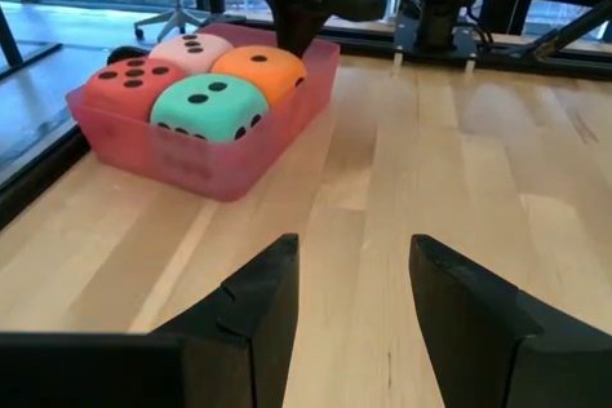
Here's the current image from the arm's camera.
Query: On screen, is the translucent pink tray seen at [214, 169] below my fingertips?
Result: No.
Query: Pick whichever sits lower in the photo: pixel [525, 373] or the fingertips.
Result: Pixel [525, 373].
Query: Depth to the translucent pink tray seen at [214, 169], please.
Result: 34.3 cm.
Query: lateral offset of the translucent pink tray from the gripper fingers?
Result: Left: 9.1 cm.
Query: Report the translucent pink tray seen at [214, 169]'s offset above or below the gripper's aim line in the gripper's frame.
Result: Down: 5.4 cm.
